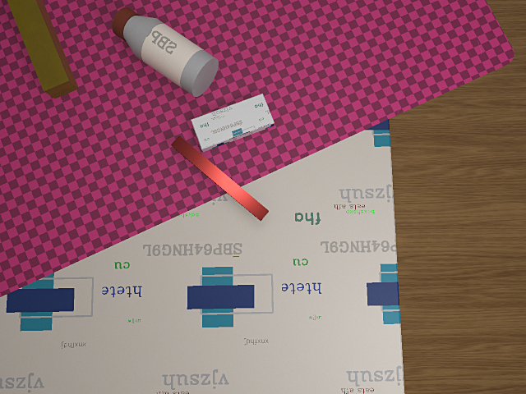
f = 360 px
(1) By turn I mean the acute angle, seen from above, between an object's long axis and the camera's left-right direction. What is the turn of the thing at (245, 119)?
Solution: About 21 deg.
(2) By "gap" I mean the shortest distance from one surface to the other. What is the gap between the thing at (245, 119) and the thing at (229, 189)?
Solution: About 0.4 centimetres.
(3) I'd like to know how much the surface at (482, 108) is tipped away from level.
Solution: About 0 deg.
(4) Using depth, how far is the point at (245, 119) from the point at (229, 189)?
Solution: About 7.4 centimetres.
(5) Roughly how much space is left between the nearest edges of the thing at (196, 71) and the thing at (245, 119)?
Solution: About 2.0 centimetres.
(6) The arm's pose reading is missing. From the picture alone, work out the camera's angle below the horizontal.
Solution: About 84 deg.
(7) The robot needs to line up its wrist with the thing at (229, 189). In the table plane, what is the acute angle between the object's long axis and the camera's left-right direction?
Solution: About 40 deg.
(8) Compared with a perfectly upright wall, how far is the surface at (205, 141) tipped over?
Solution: About 89 deg.
